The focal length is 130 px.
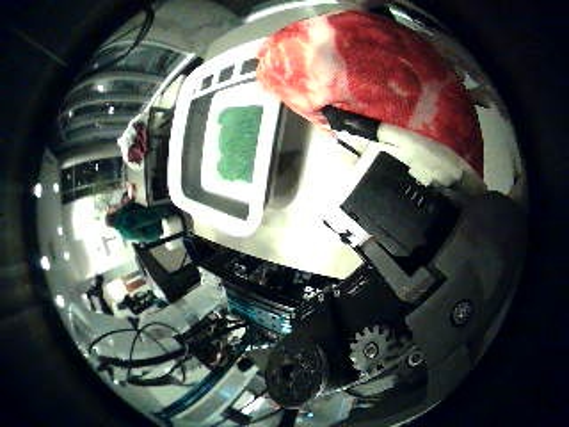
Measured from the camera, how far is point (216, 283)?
408 mm

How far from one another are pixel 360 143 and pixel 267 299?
0.44m

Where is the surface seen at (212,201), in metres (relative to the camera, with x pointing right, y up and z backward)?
(-0.175, 0.022, -0.316)

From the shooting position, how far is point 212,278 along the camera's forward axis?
0.41 m

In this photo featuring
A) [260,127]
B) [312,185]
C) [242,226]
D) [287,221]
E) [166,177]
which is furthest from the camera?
[166,177]

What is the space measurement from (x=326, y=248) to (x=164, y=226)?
2.17 meters

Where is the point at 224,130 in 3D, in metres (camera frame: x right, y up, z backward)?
(-0.083, 0.117, -0.168)

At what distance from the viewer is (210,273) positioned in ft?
1.37

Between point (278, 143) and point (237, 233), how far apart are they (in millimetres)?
193

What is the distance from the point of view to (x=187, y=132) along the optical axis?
28.9 cm

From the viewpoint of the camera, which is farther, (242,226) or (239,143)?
(242,226)

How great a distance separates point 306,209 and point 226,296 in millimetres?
411

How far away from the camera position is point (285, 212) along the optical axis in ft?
1.04

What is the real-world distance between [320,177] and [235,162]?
0.17 metres

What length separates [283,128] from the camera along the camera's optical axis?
27.6 centimetres

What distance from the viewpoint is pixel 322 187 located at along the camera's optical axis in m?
0.27

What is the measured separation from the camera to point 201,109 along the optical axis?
0.29 metres

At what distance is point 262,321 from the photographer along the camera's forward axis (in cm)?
36.5

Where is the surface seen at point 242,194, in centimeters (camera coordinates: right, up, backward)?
(-9.8, 4.0, -32.8)

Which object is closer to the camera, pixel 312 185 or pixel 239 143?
pixel 239 143

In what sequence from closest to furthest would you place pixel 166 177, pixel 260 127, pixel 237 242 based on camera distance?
1. pixel 260 127
2. pixel 237 242
3. pixel 166 177

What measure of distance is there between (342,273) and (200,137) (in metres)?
0.53
